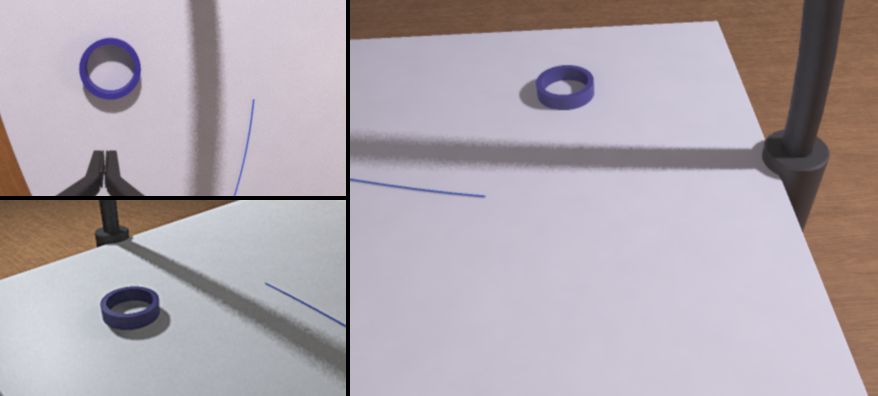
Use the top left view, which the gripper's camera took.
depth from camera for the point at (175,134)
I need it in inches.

18.9 inches

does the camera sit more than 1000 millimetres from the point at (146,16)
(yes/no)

No

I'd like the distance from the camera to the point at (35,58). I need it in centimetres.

40.3 centimetres

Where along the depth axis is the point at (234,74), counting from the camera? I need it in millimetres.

467 millimetres

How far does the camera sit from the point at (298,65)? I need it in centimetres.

48.5 centimetres

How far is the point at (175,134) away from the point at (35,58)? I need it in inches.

10.6 inches

